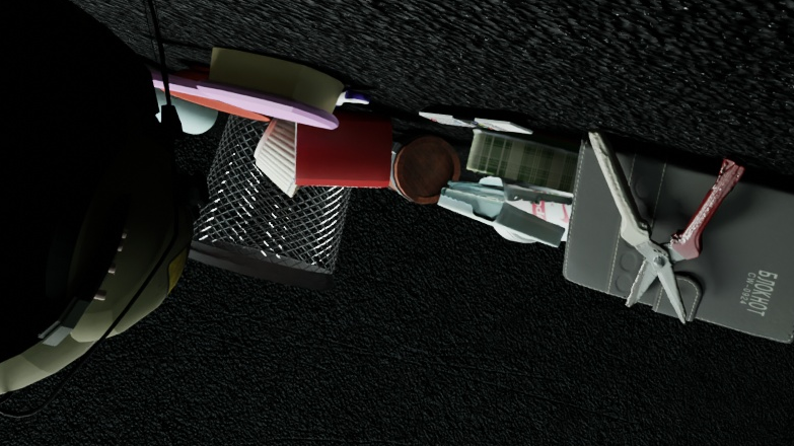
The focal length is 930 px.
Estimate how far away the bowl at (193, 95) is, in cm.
104.9
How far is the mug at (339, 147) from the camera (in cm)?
99.3
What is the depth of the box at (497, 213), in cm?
88.4
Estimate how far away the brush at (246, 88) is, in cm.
86.6
